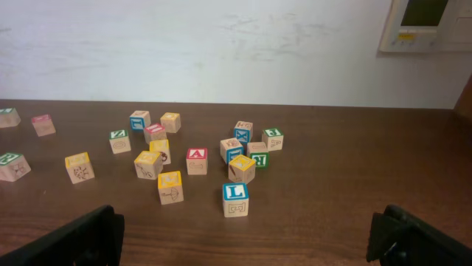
How far across, left or right, is the cube near (15, 168) from the jaws? Answer in mm.
Answer:
left 334
How far across, left or right, is the yellow block near (169, 179) from the jaws? Answer in mm.
Answer:
left 87
How far in the gripper's pointing direction does the cube near (15, 168) lie beyond the fingertips? Answer in mm. Just the number.
Answer:
231
Report the depth value at the yellow block near (169, 179). Answer in mm. Just the number.
Answer:
322
